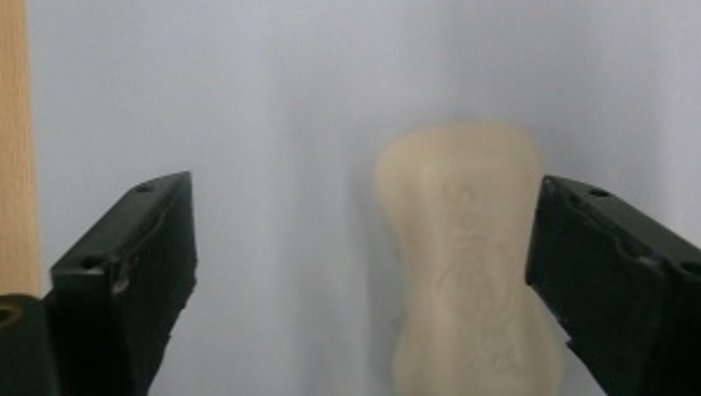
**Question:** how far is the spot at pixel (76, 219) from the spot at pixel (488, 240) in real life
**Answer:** About 5.3 in, straight-line.

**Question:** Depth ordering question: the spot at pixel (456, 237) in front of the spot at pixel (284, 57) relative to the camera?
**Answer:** yes

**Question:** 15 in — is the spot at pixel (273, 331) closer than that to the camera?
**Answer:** yes

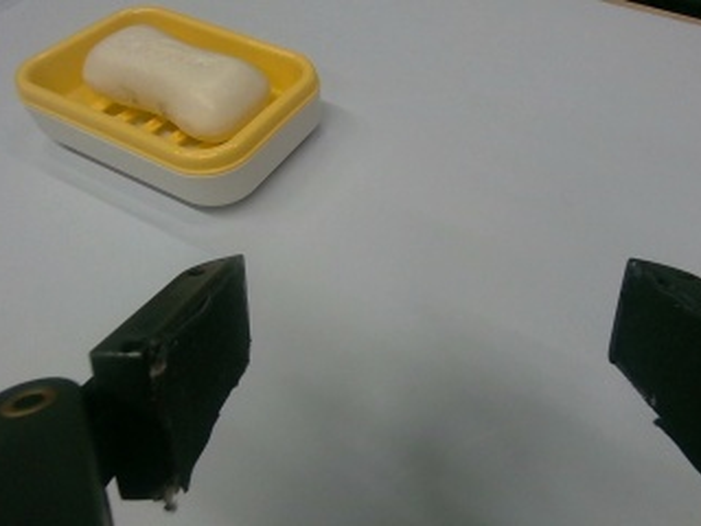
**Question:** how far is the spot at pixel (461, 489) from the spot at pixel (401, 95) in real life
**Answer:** About 8.7 in, straight-line.

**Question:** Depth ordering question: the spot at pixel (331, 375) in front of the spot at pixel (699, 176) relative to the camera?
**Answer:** yes

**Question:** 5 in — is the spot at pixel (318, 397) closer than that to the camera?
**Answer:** no

